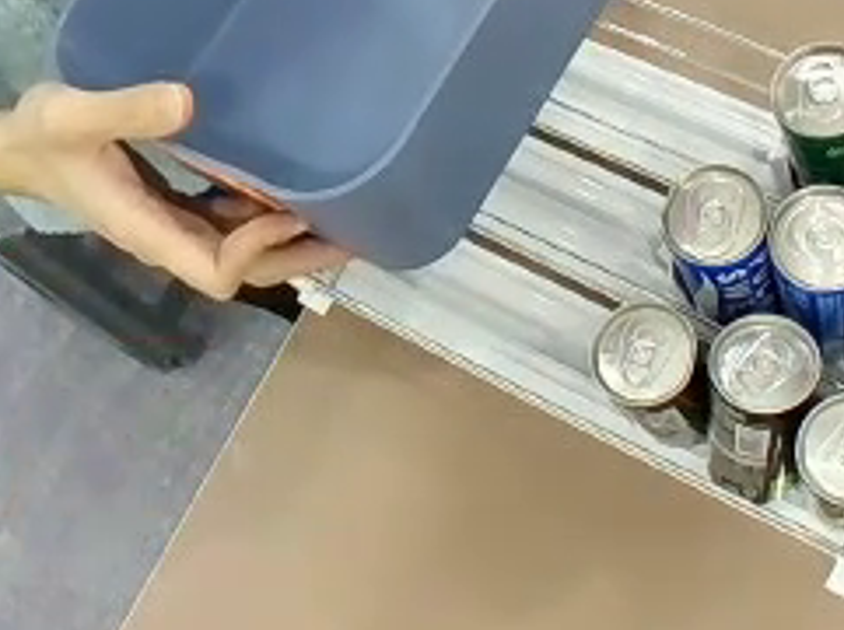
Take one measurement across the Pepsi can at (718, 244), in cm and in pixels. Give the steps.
True size ~ 4.6 cm
Edges: (669, 250), (766, 239)
Apparent size = sqrt((766 - 669)**2 + (250 - 239)**2) = 98 px
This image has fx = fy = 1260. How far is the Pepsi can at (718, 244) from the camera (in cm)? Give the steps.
Distance = focal length * true size / apparent size = 1260 * 4.6 / 98 = 59.1 cm
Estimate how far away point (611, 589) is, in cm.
68.4
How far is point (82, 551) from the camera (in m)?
1.792
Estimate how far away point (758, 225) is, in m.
0.576
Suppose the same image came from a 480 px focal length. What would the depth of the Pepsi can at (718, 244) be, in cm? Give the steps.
Distance = focal length * true size / apparent size = 480 * 4.6 / 98 = 22.5 cm
